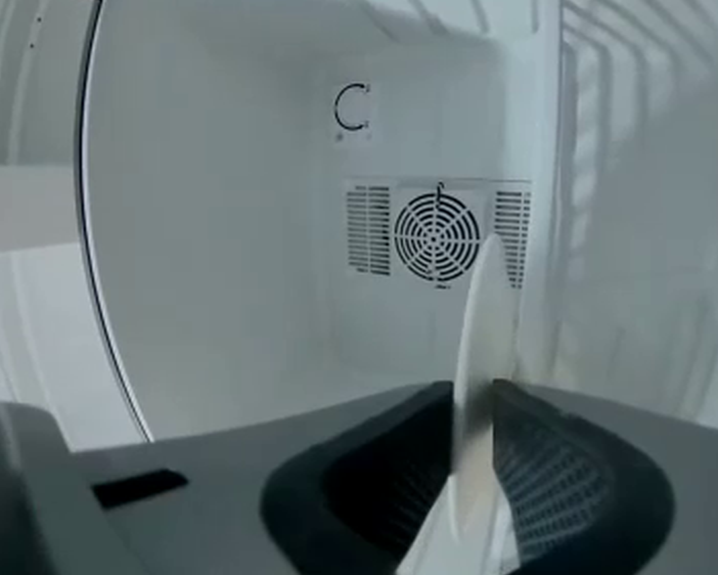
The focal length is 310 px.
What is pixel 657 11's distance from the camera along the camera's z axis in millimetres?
80

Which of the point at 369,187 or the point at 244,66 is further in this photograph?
the point at 369,187

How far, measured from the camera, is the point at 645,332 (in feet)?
0.631

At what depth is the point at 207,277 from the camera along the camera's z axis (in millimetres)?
240

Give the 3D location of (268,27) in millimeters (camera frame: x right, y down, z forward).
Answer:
(-83, -186, 194)

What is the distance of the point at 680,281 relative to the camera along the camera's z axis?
163mm

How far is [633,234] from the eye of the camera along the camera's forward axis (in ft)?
0.581

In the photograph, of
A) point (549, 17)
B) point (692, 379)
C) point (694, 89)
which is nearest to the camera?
point (549, 17)

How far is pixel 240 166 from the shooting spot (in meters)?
0.244

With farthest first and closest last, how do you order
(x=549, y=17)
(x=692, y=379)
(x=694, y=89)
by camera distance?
(x=692, y=379) → (x=694, y=89) → (x=549, y=17)

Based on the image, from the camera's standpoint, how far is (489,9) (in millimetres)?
141

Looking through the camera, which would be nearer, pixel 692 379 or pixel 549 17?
pixel 549 17

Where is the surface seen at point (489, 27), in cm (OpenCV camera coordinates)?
(8.2, -18.9, 16.3)

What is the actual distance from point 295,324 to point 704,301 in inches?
15.00

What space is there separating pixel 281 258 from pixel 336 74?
0.181 meters

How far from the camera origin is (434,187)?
0.823 feet

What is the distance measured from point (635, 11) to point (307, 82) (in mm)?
279

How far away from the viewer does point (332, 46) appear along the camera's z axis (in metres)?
0.224

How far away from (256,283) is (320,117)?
0.165m

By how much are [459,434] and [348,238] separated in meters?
0.239

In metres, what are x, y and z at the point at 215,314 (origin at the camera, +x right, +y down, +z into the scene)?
(-0.111, 0.022, 0.250)

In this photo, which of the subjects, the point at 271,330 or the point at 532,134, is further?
the point at 271,330

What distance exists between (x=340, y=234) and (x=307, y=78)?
155mm
